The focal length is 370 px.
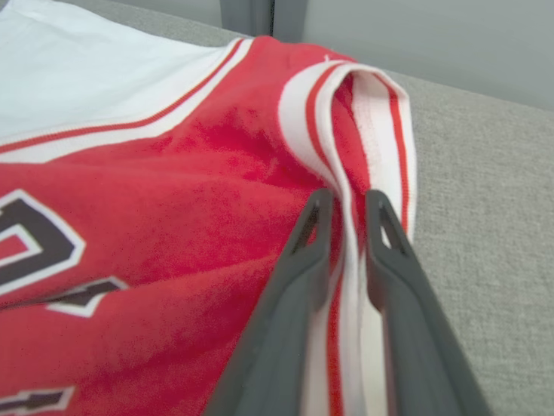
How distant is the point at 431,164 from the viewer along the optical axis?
0.525 feet

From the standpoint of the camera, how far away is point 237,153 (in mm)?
134

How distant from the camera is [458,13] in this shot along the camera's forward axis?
37.6cm

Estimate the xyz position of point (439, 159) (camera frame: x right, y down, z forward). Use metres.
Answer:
(0.076, -0.023, 0.162)

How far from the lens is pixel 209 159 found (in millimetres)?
135

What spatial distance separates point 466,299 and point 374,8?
15.33 inches

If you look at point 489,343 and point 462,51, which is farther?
point 462,51

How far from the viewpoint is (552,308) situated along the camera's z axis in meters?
0.132

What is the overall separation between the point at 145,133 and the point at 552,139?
0.204 meters

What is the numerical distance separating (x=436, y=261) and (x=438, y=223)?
17 mm

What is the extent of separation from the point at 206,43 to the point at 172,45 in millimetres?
20

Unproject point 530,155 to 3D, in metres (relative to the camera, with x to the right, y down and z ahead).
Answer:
(0.130, -0.026, 0.169)

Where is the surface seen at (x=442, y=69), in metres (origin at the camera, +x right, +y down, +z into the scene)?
(0.219, -0.185, 0.450)

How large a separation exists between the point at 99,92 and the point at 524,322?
19.7 cm

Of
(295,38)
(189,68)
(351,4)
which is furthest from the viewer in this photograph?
(295,38)

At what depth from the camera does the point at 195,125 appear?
0.144 metres

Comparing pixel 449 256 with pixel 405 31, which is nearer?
pixel 449 256

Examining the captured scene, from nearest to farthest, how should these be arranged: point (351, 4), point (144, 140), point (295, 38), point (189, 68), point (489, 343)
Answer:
point (489, 343)
point (144, 140)
point (189, 68)
point (351, 4)
point (295, 38)

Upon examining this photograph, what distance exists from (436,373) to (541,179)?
155 mm

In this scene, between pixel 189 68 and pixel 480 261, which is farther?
pixel 189 68

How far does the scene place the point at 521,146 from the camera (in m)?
0.172

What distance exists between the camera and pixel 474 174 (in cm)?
15.9

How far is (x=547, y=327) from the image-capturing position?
0.422 ft
